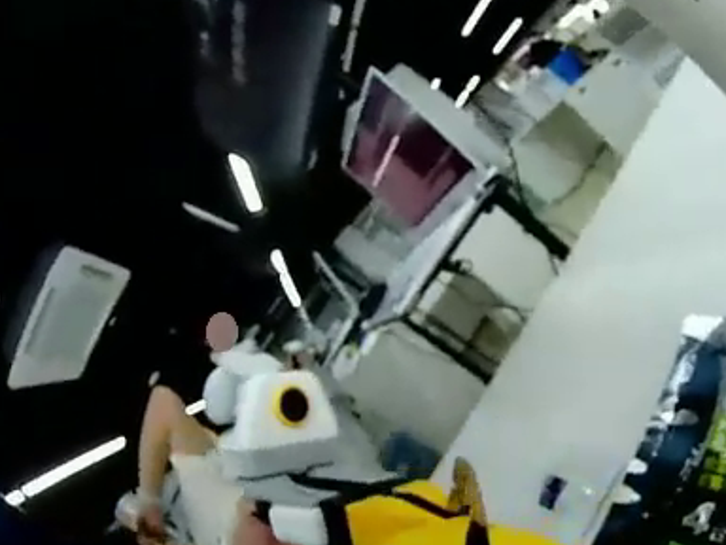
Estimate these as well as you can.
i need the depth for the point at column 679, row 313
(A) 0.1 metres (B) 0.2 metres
B
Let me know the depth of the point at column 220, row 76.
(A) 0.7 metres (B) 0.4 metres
A
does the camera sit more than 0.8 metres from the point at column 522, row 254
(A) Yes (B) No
A
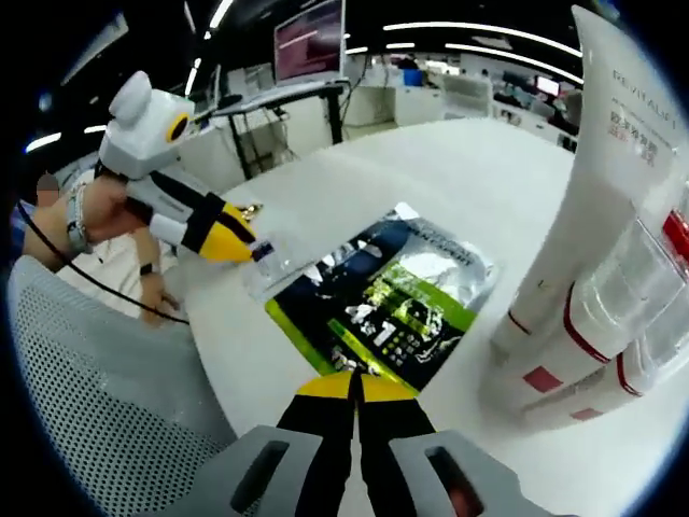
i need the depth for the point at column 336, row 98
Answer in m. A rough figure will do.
0.6 metres
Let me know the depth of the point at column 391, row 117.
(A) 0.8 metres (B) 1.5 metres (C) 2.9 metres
C
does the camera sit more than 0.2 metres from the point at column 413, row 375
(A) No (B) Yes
A
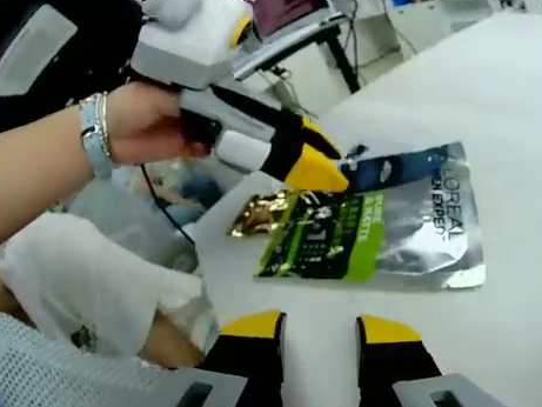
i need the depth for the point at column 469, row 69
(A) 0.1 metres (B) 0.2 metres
B
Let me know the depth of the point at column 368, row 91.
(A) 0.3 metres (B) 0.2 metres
A
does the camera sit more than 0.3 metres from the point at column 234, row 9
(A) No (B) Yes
A
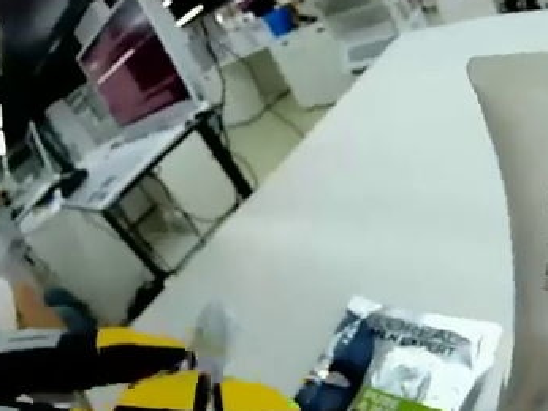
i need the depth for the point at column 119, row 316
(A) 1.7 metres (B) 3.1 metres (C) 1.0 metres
A
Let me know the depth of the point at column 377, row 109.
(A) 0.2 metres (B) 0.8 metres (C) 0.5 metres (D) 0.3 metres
C
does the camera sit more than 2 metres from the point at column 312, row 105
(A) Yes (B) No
A
